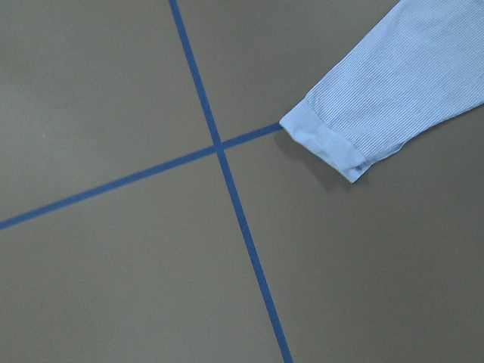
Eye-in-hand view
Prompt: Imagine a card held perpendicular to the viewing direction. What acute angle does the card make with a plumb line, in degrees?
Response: Approximately 82 degrees.

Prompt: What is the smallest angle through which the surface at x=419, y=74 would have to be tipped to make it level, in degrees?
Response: Approximately 2 degrees.

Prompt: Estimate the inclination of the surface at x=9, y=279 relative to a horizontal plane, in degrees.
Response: Approximately 0 degrees.

